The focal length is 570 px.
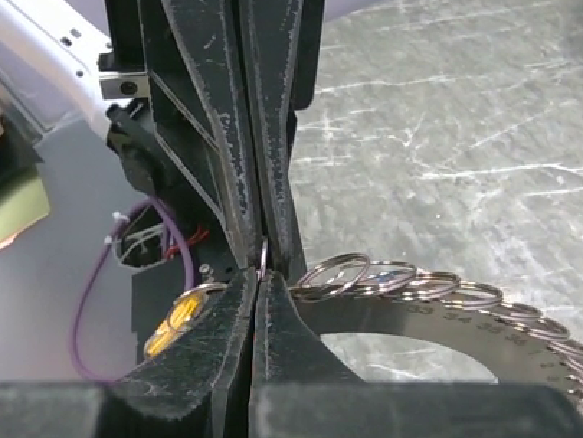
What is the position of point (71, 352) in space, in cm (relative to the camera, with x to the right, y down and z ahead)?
(-19.8, 12.0, 50.3)

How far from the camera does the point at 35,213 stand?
2.154ft

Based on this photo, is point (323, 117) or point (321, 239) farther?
point (323, 117)

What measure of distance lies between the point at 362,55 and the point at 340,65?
0.03 m

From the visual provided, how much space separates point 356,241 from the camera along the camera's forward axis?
0.48 metres

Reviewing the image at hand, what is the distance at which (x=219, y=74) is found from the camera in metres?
0.15

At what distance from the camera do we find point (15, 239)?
64.2cm

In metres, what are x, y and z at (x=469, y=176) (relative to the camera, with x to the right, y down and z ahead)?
(0.152, -0.036, 0.487)

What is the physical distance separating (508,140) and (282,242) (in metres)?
0.40

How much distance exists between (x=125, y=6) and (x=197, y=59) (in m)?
0.06

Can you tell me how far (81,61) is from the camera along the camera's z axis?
17.00 inches

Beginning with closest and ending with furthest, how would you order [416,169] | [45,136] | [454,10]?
[416,169]
[454,10]
[45,136]

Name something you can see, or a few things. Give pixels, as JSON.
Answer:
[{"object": "keyring", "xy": [457, 319]}]

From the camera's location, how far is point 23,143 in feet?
2.40

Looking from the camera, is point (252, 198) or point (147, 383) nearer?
point (147, 383)

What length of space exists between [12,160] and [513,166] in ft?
1.93

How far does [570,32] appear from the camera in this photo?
0.56 m

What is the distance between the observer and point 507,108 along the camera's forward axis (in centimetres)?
52.1
